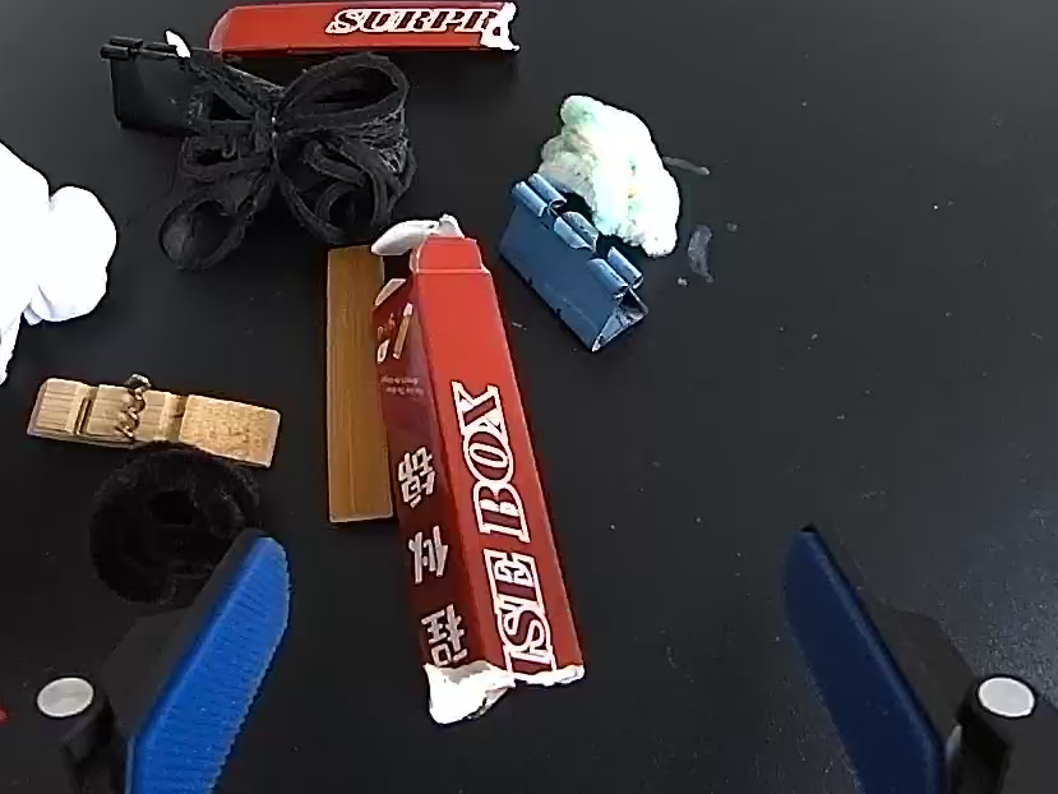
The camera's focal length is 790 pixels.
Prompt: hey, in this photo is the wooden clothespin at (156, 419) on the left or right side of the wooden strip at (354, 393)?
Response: left

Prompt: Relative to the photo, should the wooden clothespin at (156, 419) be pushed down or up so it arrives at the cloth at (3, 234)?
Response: up

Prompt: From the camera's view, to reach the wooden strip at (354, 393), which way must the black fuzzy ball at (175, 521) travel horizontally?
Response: right

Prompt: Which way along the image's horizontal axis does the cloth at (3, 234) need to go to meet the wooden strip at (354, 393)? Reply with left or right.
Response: right

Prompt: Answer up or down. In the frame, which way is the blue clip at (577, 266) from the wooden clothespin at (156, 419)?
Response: up

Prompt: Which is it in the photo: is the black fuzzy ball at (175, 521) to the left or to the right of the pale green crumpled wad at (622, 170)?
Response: left

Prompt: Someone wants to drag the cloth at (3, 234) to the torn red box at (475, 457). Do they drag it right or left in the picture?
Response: right

